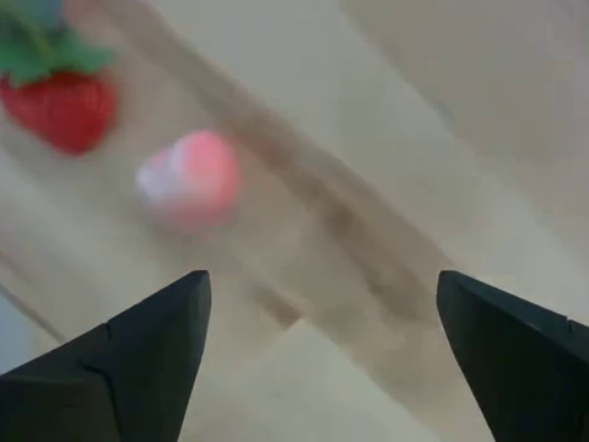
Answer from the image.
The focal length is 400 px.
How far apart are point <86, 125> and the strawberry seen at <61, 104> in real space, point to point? roughly 0.9 cm
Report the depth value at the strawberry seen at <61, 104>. roughly 12.2 cm
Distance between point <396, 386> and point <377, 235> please roughly 6.8 cm
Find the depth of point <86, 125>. roughly 12.8 cm
